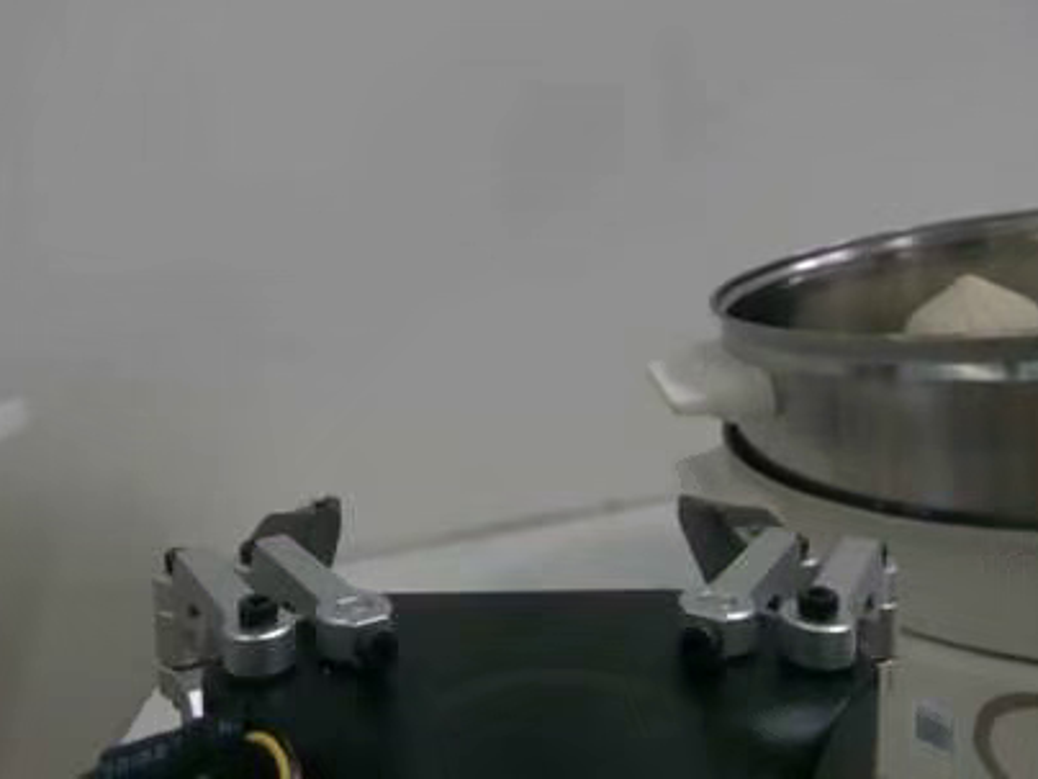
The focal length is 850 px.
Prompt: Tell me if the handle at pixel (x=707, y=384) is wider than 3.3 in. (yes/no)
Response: no

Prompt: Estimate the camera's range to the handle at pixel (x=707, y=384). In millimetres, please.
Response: 390

